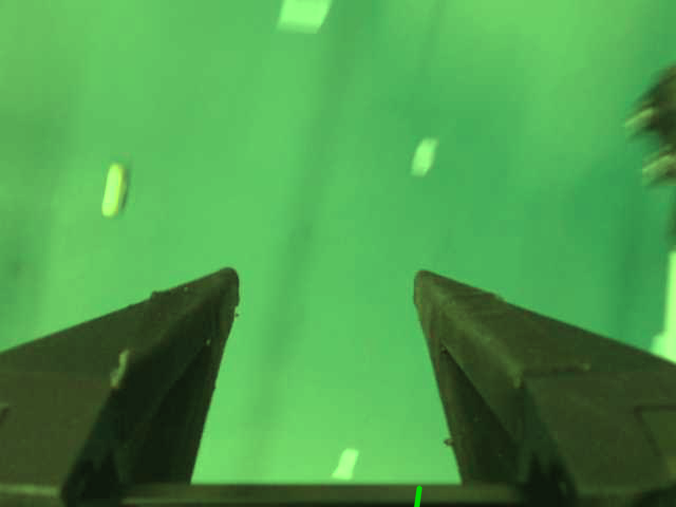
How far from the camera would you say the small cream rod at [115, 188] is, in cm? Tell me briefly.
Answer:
It's about 40.0 centimetres away.
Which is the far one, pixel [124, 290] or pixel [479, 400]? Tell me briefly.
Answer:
Pixel [124, 290] is farther.
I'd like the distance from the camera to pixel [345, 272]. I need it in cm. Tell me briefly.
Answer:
Maybe 43.8 centimetres.
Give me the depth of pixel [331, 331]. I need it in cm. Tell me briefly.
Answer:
It's roughly 44.0 centimetres from the lens.
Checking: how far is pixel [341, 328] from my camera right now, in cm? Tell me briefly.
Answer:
44.1 centimetres from the camera.
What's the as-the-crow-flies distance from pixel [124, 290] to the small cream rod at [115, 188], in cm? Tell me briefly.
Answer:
It's about 6.1 centimetres.
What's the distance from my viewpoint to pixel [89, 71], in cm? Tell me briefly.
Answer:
Its depth is about 39.5 centimetres.
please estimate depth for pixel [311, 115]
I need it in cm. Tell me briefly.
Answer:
42.3 centimetres.
